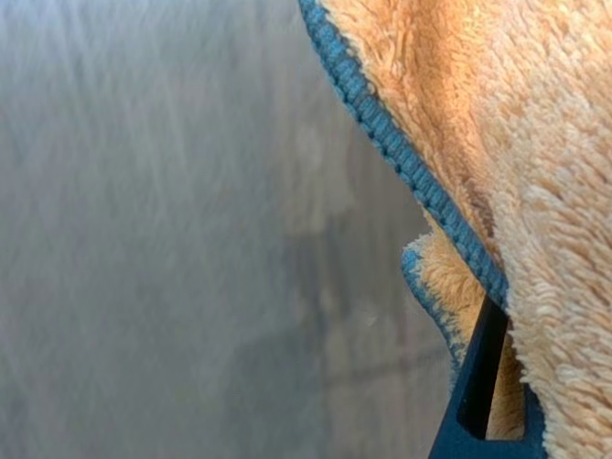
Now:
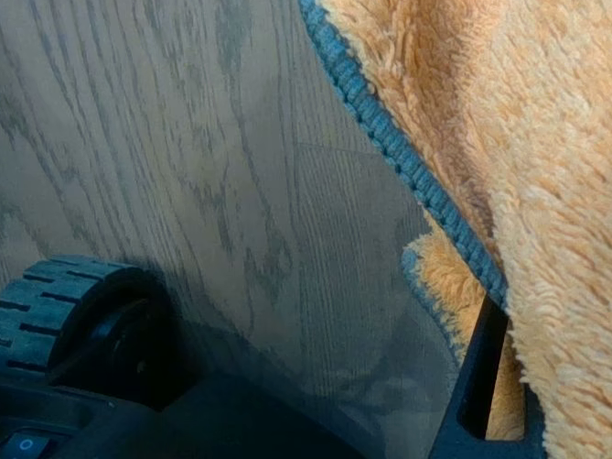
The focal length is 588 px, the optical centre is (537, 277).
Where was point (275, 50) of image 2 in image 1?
out of view
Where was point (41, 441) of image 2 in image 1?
out of view
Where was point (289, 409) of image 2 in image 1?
out of view
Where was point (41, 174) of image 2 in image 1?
out of view
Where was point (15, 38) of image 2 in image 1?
out of view
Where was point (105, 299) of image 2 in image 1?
out of view
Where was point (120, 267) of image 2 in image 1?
out of view
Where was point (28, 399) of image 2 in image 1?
out of view
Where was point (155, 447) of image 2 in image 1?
out of view
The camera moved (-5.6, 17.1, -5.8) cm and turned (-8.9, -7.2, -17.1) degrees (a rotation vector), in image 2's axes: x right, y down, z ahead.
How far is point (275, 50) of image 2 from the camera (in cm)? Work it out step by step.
In image 1: out of view, so can't triangulate
Estimated depth ≈ 38.9 cm
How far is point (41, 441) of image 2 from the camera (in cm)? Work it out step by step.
In image 1: out of view, so can't triangulate
Estimated depth ≈ 32.4 cm
